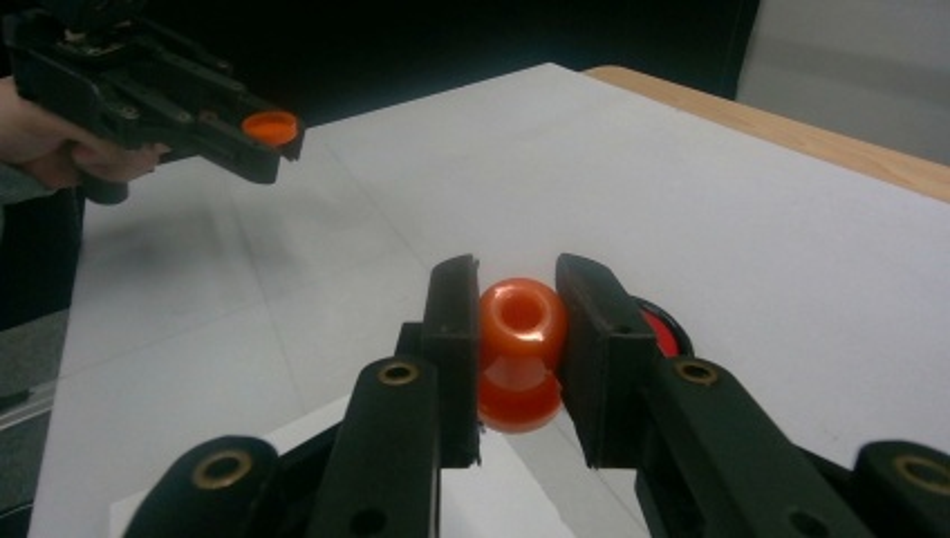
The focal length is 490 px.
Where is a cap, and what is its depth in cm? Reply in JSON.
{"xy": [269, 126], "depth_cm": 25.3}
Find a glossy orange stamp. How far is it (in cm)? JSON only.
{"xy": [520, 348], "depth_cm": 8.9}
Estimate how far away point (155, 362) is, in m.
0.25
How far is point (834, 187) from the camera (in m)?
0.33
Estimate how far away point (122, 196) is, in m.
0.31
